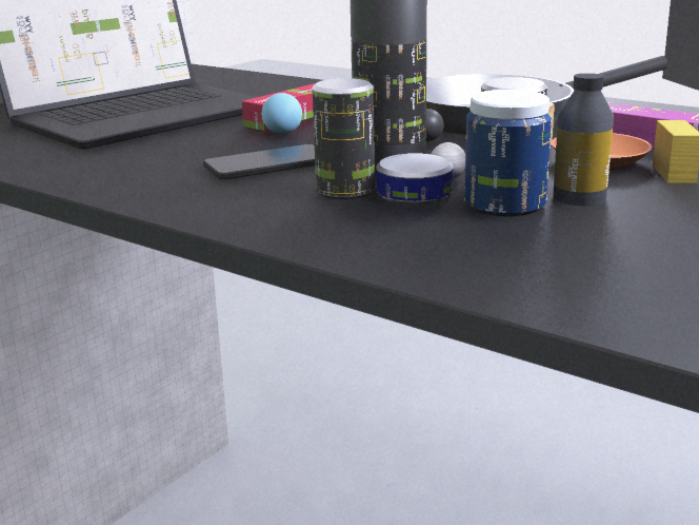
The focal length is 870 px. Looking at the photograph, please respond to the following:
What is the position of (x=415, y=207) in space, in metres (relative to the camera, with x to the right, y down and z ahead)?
(0.070, -0.059, 0.930)

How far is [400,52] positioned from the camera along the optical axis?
971 mm

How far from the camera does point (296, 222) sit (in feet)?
2.932

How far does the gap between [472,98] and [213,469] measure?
141.7 cm

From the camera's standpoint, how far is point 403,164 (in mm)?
954

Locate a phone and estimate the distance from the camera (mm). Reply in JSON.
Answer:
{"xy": [261, 161], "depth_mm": 1076}

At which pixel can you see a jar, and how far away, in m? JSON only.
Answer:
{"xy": [507, 152], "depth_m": 0.864}

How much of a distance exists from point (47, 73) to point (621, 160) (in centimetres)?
87.9

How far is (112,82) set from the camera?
1.432m

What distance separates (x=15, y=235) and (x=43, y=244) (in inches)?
2.45

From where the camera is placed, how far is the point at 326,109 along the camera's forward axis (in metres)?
0.921

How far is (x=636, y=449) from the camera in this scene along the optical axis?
2092 mm

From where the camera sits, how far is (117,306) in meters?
1.774

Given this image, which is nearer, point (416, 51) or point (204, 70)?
point (416, 51)

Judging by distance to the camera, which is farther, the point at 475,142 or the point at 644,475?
the point at 644,475

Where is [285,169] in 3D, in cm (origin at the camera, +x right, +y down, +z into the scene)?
(-7.8, -11.4, 106.7)

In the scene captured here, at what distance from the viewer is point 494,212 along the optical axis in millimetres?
892

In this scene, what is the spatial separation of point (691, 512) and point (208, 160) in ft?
4.506

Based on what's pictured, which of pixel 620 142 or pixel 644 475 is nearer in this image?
pixel 620 142

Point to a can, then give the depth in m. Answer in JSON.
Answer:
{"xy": [414, 178], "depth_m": 0.923}
